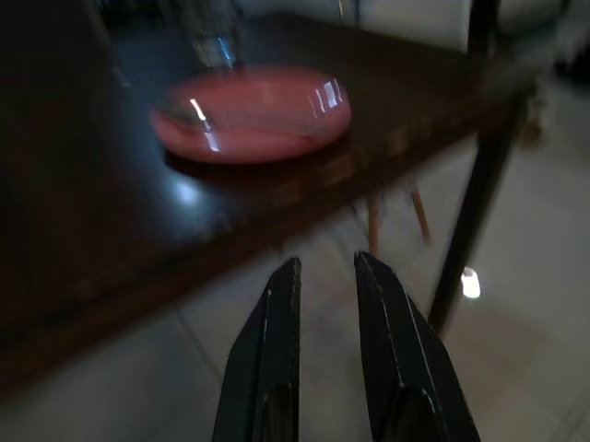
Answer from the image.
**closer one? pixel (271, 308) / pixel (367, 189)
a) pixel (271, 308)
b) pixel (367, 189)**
a) pixel (271, 308)

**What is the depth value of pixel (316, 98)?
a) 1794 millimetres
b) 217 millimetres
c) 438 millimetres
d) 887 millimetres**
c) 438 millimetres

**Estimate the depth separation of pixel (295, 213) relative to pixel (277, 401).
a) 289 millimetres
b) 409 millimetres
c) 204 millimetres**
a) 289 millimetres

